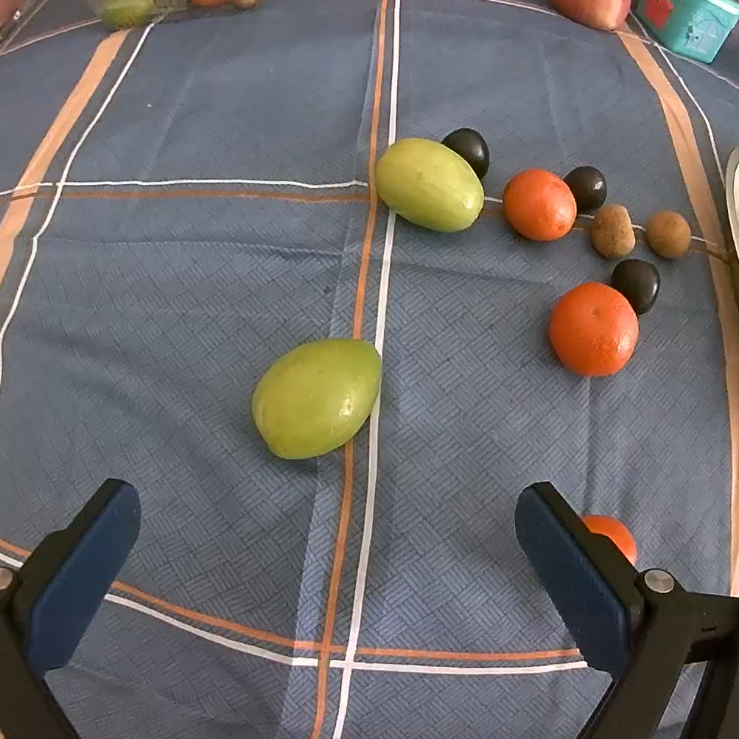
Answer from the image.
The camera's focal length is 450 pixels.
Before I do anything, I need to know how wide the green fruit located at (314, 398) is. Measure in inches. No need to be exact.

roughly 2 inches

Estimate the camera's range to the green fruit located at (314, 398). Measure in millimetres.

roughly 151 millimetres

